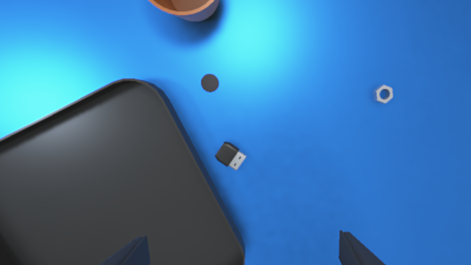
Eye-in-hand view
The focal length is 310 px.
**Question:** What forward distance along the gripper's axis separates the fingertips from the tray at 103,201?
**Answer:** roughly 256 mm

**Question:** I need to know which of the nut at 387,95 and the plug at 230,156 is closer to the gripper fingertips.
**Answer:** the plug

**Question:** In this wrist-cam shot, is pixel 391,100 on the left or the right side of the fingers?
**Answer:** right

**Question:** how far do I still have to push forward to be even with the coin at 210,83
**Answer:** roughly 271 mm

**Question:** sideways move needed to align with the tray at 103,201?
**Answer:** left by 197 mm

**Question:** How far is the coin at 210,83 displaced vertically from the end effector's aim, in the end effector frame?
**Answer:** up by 69 mm

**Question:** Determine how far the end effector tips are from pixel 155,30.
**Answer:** roughly 323 mm

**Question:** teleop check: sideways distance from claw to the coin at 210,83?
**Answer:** left by 57 mm

